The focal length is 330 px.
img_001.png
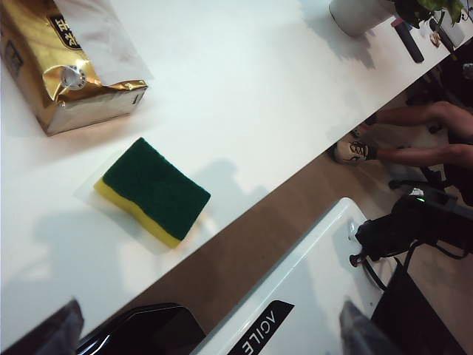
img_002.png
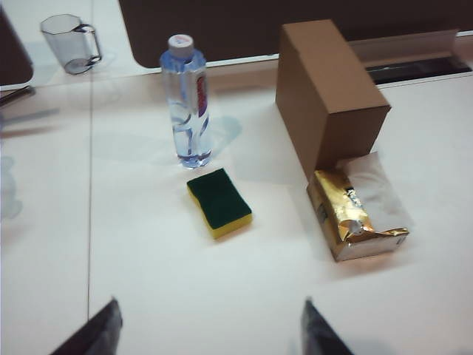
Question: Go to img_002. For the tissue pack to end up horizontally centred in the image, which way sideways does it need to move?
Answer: Left

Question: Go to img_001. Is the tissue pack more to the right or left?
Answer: Left

